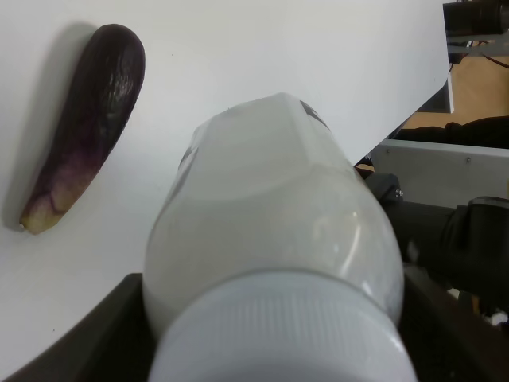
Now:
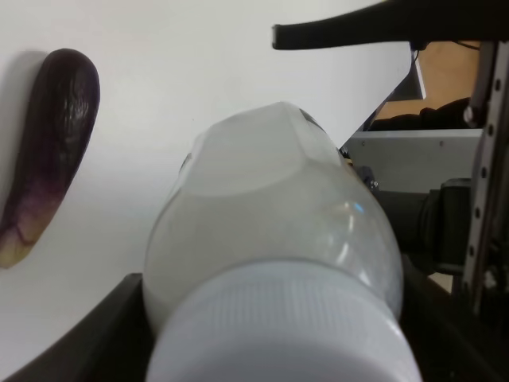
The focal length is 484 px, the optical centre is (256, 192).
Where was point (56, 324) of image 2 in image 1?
[76, 295]
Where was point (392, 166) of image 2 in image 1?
[414, 177]
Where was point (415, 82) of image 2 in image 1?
[445, 95]
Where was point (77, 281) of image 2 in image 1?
[100, 255]
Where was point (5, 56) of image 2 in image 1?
[56, 25]
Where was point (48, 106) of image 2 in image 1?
[94, 79]
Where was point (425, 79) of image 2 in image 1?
[454, 94]
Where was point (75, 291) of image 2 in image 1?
[97, 265]
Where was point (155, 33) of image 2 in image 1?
[202, 18]
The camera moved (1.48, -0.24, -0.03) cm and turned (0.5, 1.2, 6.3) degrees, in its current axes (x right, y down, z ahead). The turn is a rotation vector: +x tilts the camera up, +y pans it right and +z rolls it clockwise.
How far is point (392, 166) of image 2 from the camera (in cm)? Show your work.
In image 1: (414, 177)
Lens distortion: small
Corrected for the turn = (414, 177) rotated by (-0.5, -1.2, -6.3) degrees = (400, 165)
Parallax in x = 400 - 392 = 8 px, too small to triangulate
Depth ≈ 90.9 cm
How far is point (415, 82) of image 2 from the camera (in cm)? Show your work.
In image 1: (445, 95)
Lens distortion: small
Corrected for the turn = (445, 95) rotated by (-0.5, -1.2, -6.3) degrees = (422, 81)
Parallax in x = 422 - 415 = 7 px, too small to triangulate
Depth ≈ 134.2 cm
